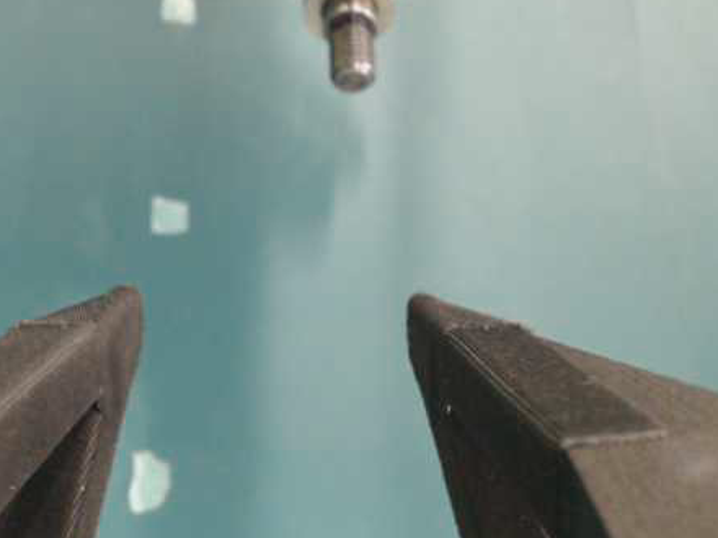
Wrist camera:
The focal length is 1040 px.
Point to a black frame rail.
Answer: No black frame rail in view.
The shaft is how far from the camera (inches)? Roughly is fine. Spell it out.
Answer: Ten inches.
